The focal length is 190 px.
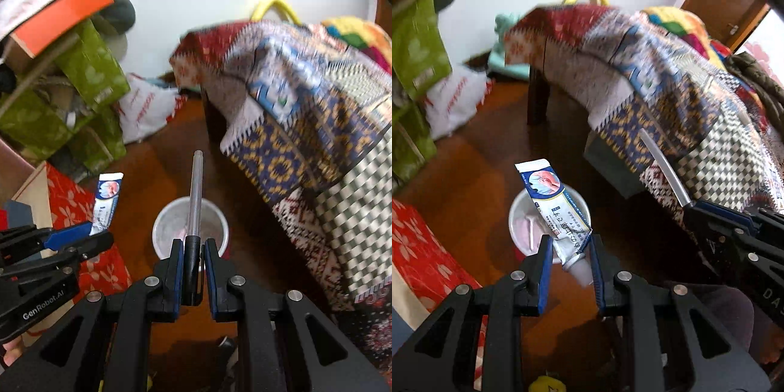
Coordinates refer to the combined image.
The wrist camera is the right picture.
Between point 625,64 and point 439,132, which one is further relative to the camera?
point 439,132

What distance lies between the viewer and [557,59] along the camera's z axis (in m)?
0.317

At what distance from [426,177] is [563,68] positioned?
0.610 m

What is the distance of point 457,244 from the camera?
47.6 cm

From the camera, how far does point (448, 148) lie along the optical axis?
0.549 meters

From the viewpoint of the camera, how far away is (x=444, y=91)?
431 millimetres

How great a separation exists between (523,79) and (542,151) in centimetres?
41.2

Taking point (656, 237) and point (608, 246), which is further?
point (656, 237)

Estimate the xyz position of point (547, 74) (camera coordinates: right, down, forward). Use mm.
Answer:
(-93, -296, 372)

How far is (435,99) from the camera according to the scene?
0.429m

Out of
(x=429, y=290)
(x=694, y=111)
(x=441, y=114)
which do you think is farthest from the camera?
(x=441, y=114)

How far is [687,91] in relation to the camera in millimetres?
278

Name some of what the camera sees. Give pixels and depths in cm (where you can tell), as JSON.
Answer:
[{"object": "white plastic bag", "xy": [454, 97], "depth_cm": 47.2}, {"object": "red flowered box", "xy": [408, 232]}, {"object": "floor", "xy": [475, 181], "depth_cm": 55.5}, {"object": "white cup", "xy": [517, 220], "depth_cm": 40.7}, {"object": "patterned quilt", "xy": [677, 99], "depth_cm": 27.6}]

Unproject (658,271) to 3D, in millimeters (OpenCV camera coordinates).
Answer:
(281, 298, 650)

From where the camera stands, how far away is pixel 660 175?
0.358 meters

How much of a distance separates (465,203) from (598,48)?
592mm

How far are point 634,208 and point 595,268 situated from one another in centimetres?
63.3

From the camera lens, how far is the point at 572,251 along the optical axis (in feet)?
0.384
